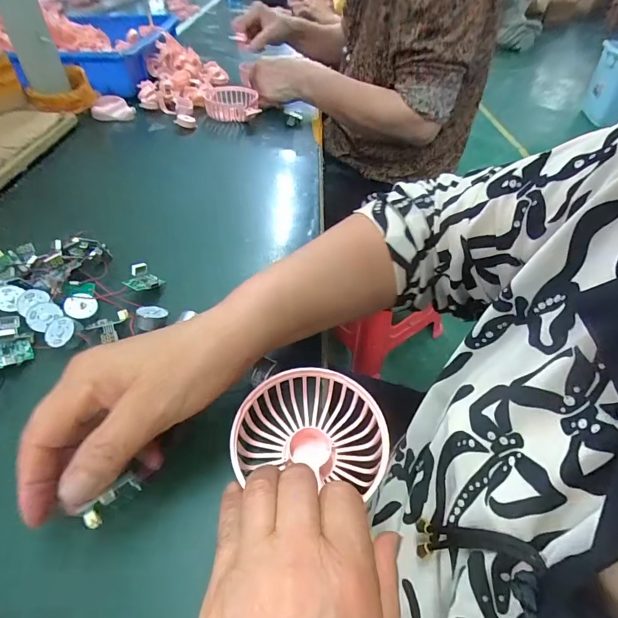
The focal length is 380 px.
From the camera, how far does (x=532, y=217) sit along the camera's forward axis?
233mm

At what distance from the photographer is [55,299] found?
310 mm

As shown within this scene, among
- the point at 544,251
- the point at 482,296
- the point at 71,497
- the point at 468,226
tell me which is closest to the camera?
the point at 71,497

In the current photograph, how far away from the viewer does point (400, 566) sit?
0.912 feet

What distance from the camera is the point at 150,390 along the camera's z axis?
0.618 feet

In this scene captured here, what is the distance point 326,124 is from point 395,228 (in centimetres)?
59.4

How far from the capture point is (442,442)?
0.263 m

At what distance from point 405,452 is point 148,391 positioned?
0.210 m

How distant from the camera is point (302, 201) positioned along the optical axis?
18.70 inches

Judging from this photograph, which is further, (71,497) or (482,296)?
(482,296)

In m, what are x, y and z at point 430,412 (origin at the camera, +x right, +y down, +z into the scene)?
(0.095, 0.081, 0.293)

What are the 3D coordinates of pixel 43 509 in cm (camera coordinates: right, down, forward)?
(-13.1, 9.9, 18.6)

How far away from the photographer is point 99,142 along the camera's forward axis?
0.587 metres

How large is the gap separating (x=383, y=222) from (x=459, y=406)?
0.489ft

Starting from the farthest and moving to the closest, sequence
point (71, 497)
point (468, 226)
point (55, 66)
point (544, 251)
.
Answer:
point (55, 66)
point (468, 226)
point (544, 251)
point (71, 497)

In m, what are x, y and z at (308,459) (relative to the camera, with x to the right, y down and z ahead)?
(0.000, 0.096, 0.241)

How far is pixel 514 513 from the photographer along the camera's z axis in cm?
19.8

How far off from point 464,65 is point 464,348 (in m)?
0.515

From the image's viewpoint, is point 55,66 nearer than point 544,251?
No

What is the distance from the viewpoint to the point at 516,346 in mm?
234

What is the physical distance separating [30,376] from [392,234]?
29.3 cm
